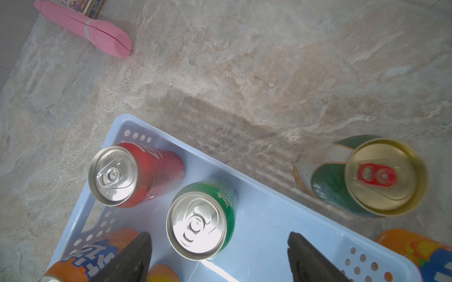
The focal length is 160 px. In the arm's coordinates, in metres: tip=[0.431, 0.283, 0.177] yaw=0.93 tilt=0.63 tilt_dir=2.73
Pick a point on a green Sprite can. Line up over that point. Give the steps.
Green Sprite can: at (201, 213)
Going straight down, the gripper lands at: (227, 220)
Gap right in the image ≈ -0.024 m
Gap up in the image ≈ 0.003 m
Image right, in the arm's axes = (cos(yaw), sin(yaw)) = (cos(0.93), sin(0.93)) = (0.598, 0.802)
Image up, in the arm's axes = (-sin(yaw), cos(yaw)) = (-0.802, 0.598)
Move = gap right × image right + gap up × image up = -0.024 × (0.598, 0.802) + 0.003 × (-0.802, 0.598) = (-0.017, -0.017) m
New position = tip + move = (0.431, 0.283) + (-0.017, -0.017) = (0.414, 0.266) m
Distance to move = √((-0.017)² + (-0.017)²) = 0.024 m
Lined up to begin with (within 0.02 m)? 0.024 ≥ 0.02, so no
